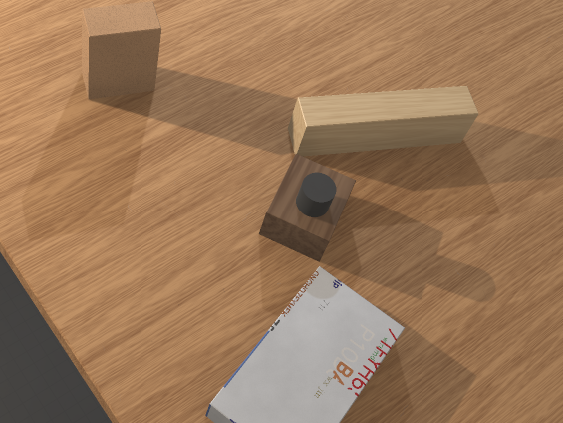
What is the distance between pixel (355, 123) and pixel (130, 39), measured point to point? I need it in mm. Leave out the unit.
246
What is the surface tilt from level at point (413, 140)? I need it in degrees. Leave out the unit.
90
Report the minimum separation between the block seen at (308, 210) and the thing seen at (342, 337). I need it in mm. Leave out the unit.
23
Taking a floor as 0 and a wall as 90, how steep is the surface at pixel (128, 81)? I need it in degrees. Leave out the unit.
90
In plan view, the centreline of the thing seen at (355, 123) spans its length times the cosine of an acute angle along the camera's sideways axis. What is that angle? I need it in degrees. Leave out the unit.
13
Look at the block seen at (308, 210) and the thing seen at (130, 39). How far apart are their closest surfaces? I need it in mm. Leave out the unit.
175
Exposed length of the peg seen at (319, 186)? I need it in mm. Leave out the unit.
30
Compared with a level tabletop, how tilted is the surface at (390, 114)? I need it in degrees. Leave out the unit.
1
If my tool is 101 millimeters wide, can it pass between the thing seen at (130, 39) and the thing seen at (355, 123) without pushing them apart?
Yes.
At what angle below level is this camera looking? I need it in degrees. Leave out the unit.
58
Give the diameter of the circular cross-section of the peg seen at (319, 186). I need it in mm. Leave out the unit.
33
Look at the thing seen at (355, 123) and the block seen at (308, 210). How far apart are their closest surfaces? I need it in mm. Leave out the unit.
27
